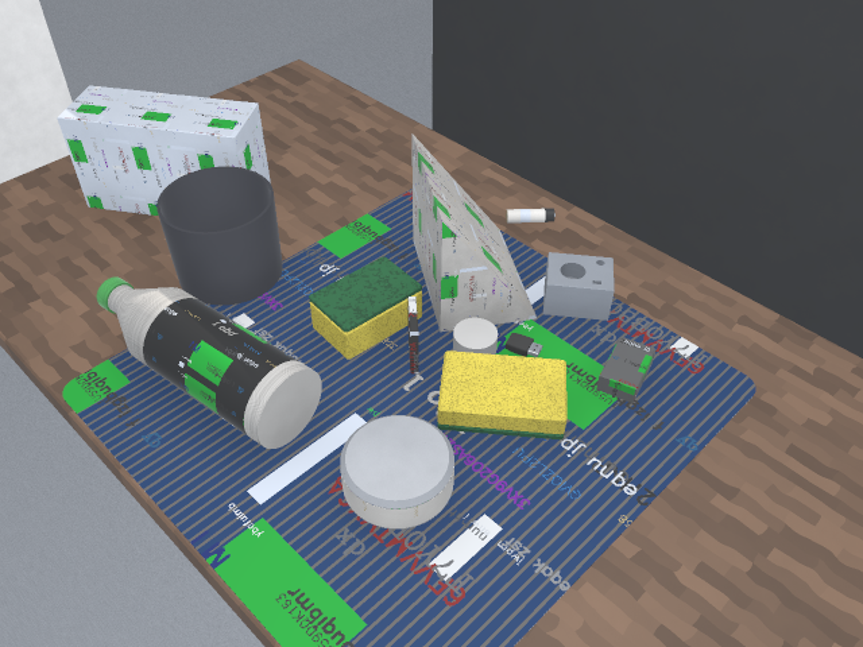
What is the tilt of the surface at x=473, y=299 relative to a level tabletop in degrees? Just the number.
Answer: 90
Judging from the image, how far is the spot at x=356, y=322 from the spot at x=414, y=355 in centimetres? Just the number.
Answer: 5.7
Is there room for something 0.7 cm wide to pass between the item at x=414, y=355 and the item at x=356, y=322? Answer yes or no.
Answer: Yes
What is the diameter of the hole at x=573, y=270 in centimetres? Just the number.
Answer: 2.3
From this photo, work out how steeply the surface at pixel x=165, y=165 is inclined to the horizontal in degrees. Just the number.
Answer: 90
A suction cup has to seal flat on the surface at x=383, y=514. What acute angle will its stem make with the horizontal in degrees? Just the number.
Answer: 1
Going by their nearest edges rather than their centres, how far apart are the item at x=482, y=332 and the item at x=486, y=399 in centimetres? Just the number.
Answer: 0.9
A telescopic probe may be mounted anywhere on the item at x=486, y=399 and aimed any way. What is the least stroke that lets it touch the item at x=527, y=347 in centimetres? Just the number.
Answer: 2.1
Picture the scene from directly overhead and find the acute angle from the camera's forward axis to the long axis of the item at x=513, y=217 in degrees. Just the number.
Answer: 87
